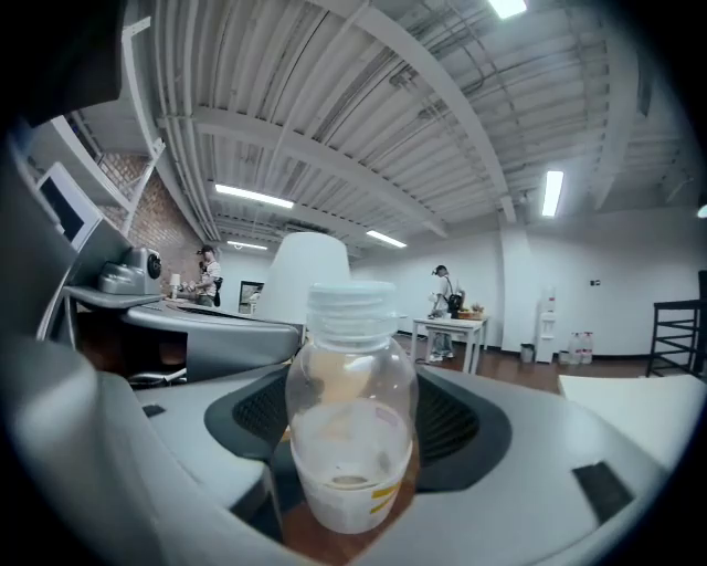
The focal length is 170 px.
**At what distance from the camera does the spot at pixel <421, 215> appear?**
about 9.8 ft

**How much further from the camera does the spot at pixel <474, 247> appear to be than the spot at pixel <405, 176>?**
about 2.8 ft

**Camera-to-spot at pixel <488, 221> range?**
about 9.5 ft

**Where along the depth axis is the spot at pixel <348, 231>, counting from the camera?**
about 13.0 ft

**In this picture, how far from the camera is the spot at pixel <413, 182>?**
about 8.0 ft

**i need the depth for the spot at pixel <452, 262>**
about 11.6 ft

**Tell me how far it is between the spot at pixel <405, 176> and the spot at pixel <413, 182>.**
about 0.7 ft

